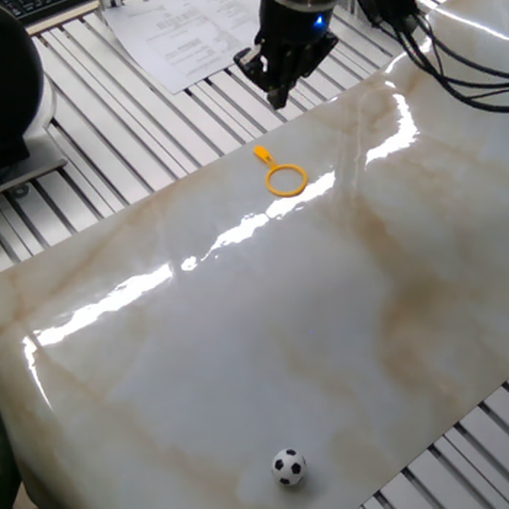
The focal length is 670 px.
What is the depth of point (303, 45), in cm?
72.4
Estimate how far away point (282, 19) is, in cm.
66.4
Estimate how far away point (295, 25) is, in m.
0.666
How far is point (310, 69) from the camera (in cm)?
77.2
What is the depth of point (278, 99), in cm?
78.9
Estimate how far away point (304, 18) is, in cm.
66.0
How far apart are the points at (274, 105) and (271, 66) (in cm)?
6.0
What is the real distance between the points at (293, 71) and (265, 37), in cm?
7.3
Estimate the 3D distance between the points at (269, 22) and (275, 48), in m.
0.036
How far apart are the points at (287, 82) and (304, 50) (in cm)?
5.7
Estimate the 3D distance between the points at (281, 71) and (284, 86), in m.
0.042
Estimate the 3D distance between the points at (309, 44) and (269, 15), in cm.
6.5
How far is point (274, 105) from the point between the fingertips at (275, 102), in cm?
0.9
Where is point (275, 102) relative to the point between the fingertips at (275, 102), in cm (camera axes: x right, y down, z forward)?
0.1, 0.3, -1.3
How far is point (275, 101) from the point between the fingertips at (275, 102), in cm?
1.5
